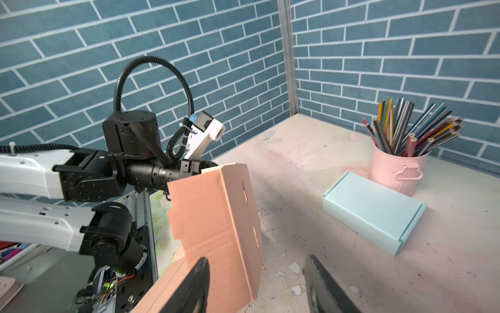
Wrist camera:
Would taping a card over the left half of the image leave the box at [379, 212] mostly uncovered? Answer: Yes
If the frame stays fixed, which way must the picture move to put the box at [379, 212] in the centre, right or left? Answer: Left
